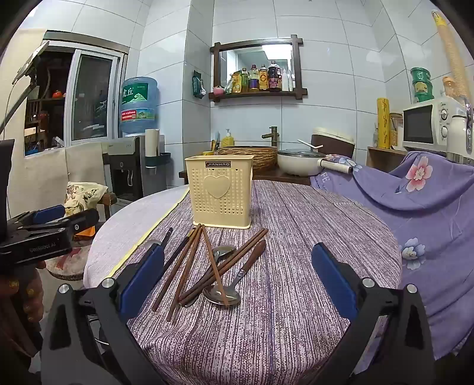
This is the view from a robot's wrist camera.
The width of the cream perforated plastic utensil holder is 0.131 m.
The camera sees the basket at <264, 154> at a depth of 1.007 m.
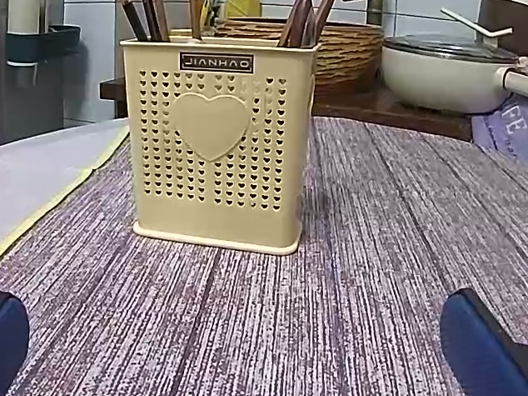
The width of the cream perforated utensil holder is 0.131 m.
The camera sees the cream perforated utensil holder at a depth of 0.359 m.
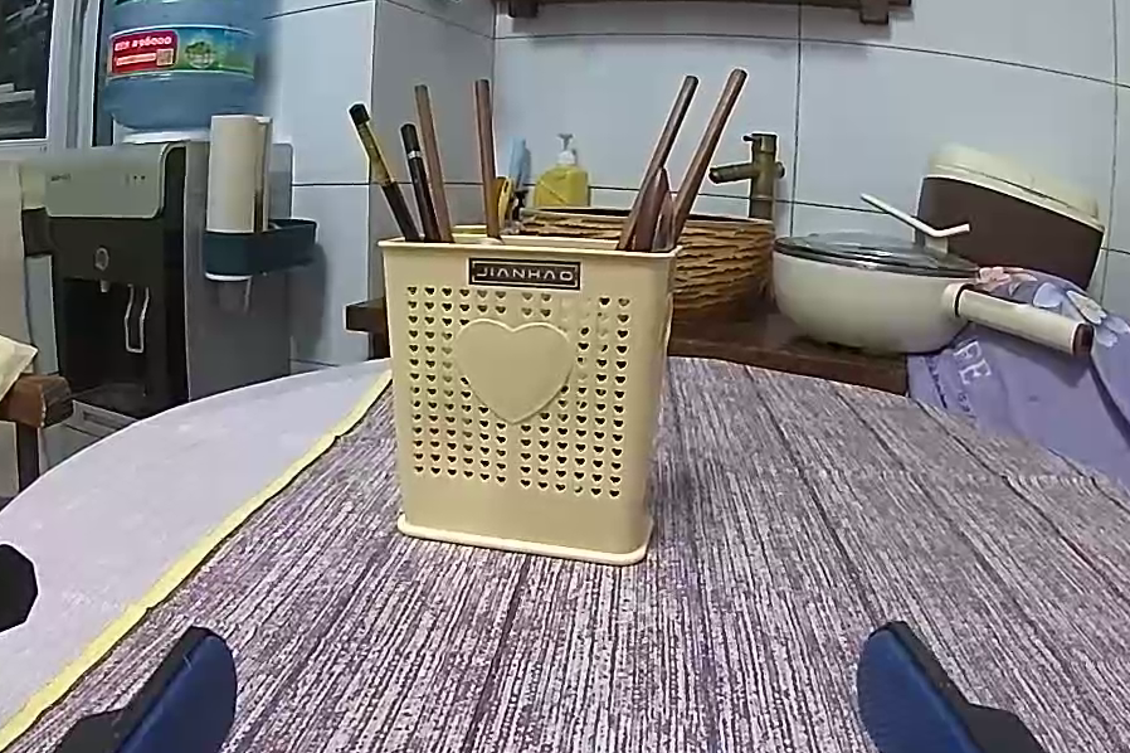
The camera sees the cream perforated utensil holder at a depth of 0.358 m.
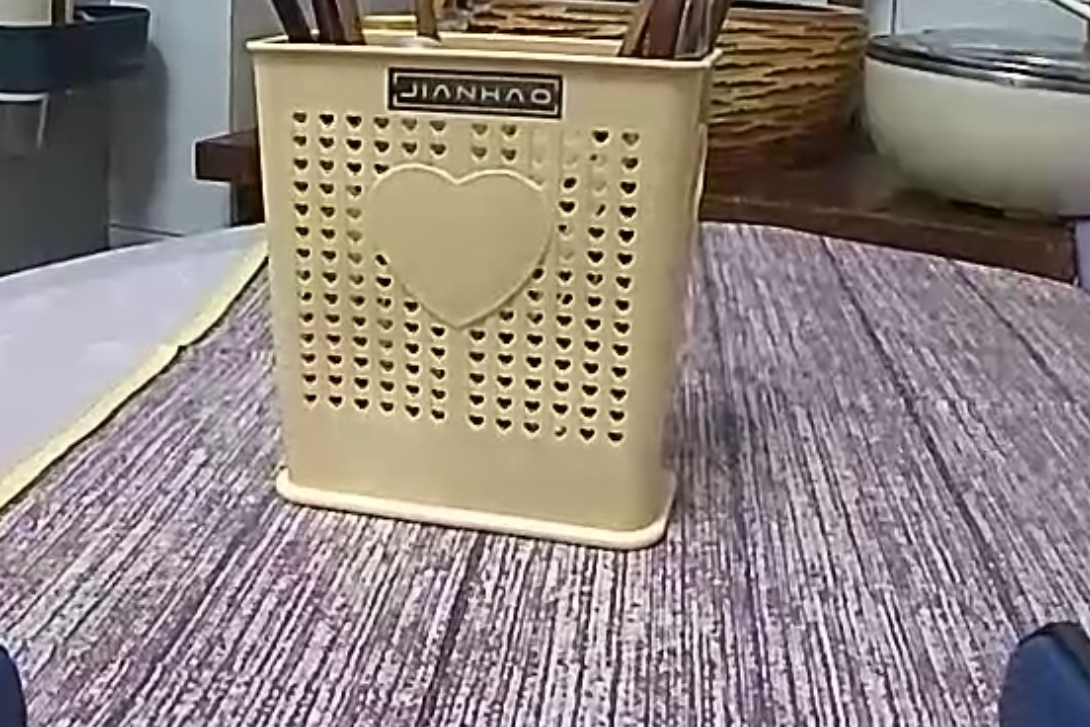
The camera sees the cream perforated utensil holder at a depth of 0.360 m.
